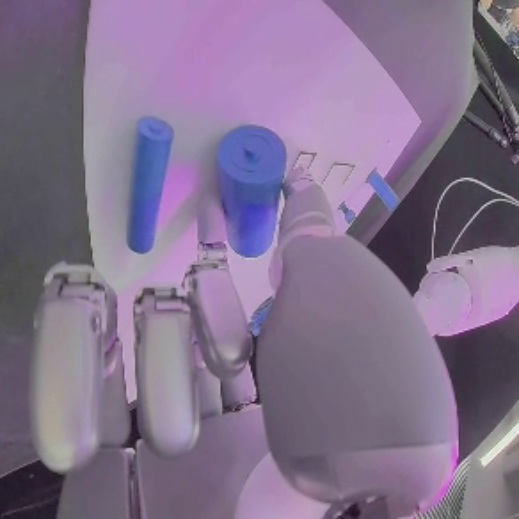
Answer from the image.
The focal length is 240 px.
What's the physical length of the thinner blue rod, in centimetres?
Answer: roughly 5.0cm
